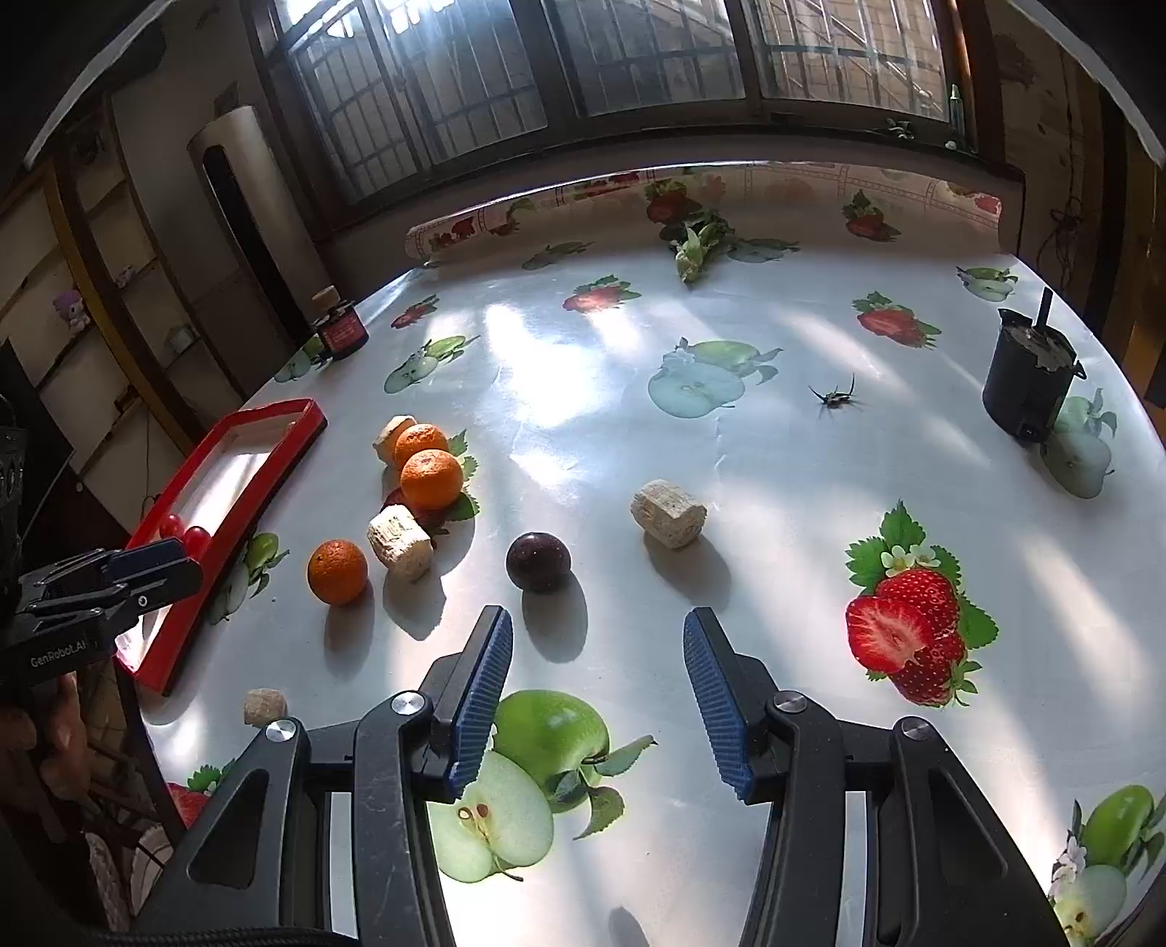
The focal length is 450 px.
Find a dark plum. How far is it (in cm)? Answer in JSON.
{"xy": [537, 561], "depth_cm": 18.6}
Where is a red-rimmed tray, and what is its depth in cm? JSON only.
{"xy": [241, 502], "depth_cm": 27.5}
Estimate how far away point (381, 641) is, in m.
0.198
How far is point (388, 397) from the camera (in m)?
0.367
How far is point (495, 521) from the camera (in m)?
0.234
